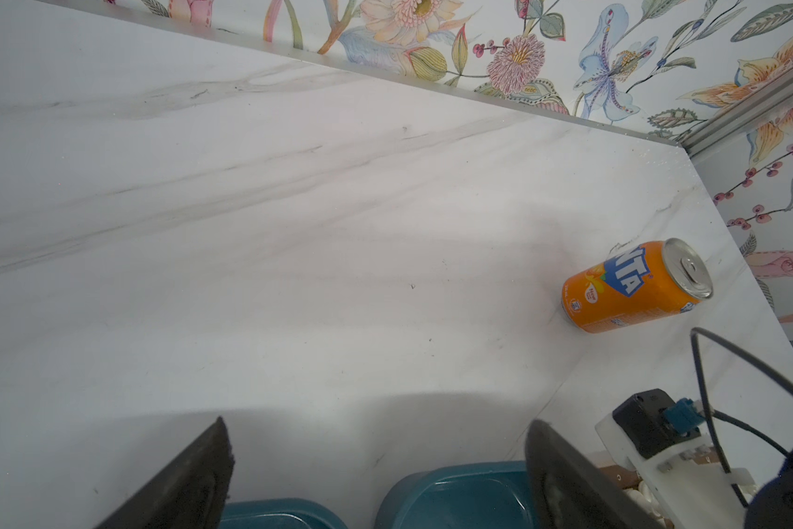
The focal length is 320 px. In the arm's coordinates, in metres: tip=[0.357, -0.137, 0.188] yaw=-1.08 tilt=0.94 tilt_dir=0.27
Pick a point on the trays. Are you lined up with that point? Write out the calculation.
Trays: pixel (460, 498)
Where the gripper would land, going straight down: (311, 431)
Gap right in the picture ≈ 0.125 m
Gap up in the picture ≈ -0.048 m
Picture right, in the arm's axes = (cos(yaw), sin(yaw)) = (cos(-1.08), sin(-1.08)) = (0.471, -0.882)
Picture up, in the arm's axes = (-sin(yaw), cos(yaw)) = (0.882, 0.471)
Move = gap right × picture right + gap up × picture up = 0.125 × (0.471, -0.882) + (-0.048) × (0.882, 0.471) = (0.017, -0.133) m
Goal = tip + move = (0.357, -0.137) + (0.017, -0.133) = (0.374, -0.270) m
Length of the move = √(0.017² + (-0.133)²) = 0.134 m
Lined up (within 0.02 m)? 0.134 ≥ 0.02, so no
